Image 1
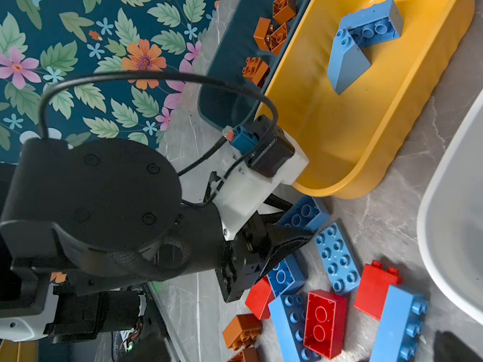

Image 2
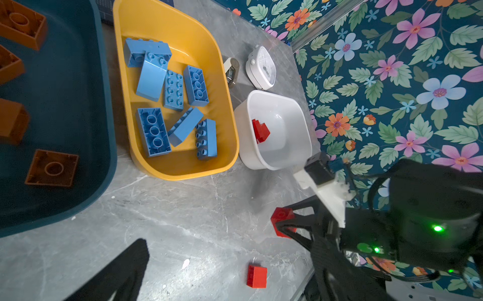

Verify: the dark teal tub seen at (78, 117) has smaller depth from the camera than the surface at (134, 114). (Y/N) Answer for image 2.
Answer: Y
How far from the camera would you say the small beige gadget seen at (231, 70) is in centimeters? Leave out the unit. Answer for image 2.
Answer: 39.3
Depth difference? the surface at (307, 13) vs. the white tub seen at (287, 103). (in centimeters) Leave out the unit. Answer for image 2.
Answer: 13.9
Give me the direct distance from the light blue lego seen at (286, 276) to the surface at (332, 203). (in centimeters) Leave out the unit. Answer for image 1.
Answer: 9.0
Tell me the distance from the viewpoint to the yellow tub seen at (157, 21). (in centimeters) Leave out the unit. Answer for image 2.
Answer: 26.4
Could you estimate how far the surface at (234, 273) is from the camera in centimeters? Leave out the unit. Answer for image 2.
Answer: 29.9
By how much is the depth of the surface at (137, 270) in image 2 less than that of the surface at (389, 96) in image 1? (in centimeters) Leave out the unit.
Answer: 17.9
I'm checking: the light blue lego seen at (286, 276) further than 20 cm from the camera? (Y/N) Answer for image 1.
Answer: Y
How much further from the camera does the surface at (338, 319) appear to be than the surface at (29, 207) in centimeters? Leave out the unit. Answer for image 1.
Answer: 8.3
